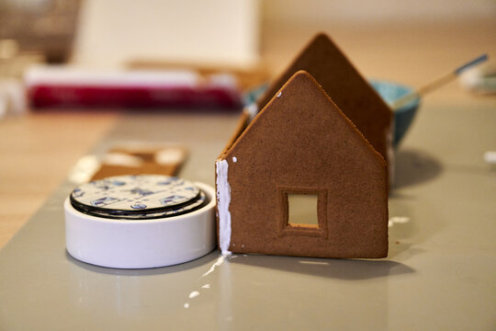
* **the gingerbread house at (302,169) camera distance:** 0.68 m
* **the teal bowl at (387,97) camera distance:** 0.97 m
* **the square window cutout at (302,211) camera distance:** 0.79 m
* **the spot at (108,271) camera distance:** 0.68 m
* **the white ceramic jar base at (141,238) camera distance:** 0.67 m
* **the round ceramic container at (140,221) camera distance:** 0.67 m
